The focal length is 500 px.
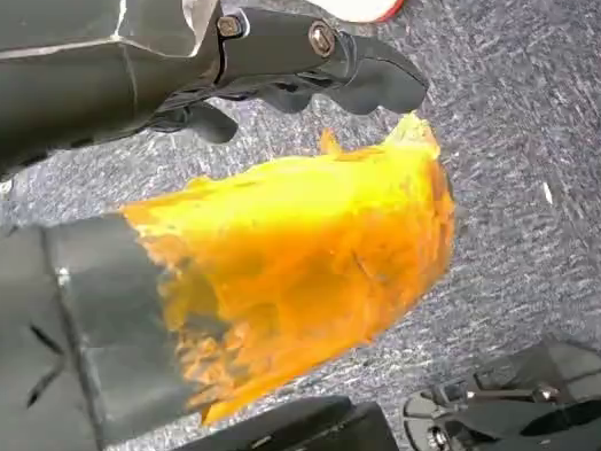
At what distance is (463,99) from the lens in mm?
589

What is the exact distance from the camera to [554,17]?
21.56 inches

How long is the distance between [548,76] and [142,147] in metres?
0.616

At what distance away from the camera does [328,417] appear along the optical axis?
4.71 inches

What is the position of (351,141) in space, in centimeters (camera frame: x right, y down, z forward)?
(6.5, -10.7, 64.6)

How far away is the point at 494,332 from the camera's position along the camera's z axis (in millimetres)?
545

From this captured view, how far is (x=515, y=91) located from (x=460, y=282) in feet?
0.730

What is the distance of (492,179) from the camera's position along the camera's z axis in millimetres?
565

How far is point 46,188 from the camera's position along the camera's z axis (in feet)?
3.180

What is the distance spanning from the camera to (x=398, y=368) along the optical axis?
0.593 meters

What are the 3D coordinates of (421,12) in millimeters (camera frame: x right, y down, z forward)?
(149, -263, 621)

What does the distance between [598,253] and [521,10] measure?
28.0cm

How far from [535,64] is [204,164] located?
468mm

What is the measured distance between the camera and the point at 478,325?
0.554 meters

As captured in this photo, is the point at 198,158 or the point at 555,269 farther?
the point at 198,158

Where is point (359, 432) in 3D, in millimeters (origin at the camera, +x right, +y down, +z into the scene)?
(14, 49, 116)

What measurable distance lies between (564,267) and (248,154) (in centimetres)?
43.6

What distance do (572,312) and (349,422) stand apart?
47.8 centimetres

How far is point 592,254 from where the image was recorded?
1.667 feet

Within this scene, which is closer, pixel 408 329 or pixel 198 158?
pixel 408 329
